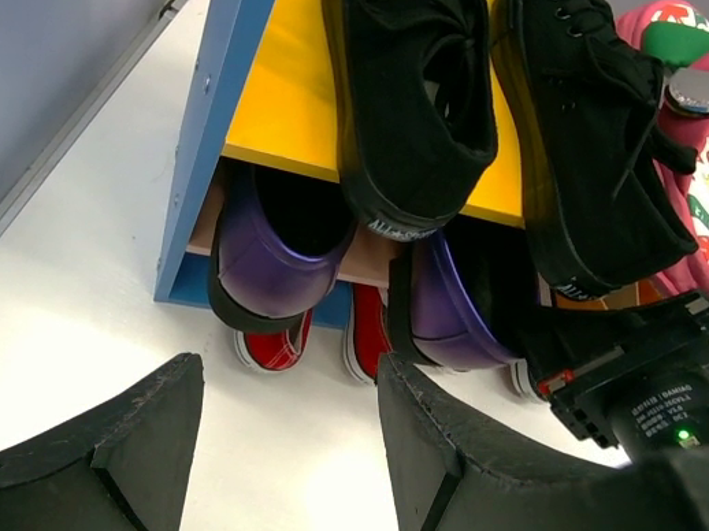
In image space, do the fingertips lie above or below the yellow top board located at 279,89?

In the frame, the fingertips are below the yellow top board located at 279,89.

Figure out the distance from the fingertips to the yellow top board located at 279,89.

The yellow top board located at 279,89 is 19.1 cm away.

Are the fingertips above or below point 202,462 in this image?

In the image, the fingertips are above point 202,462.

